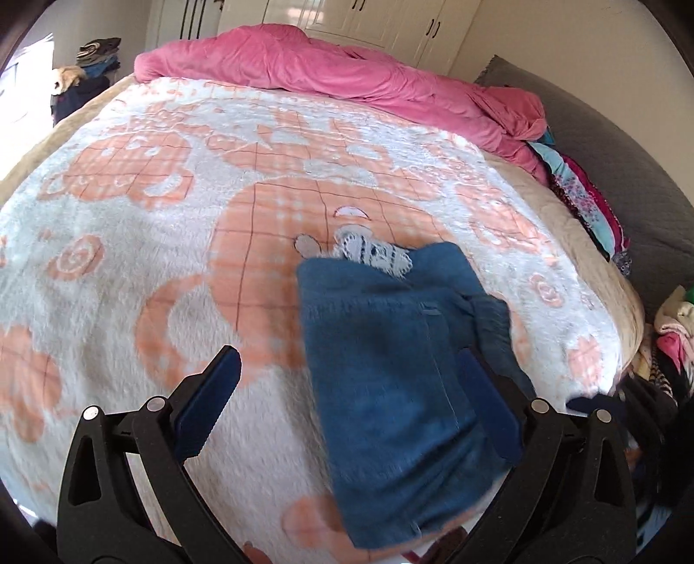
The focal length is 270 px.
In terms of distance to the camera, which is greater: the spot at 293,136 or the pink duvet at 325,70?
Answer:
pink duvet at 325,70
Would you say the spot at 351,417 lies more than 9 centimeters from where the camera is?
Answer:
yes
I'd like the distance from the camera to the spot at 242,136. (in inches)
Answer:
13.4
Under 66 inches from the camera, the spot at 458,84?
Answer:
yes
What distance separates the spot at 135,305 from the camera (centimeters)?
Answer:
15.1
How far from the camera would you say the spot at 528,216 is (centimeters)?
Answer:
48.9
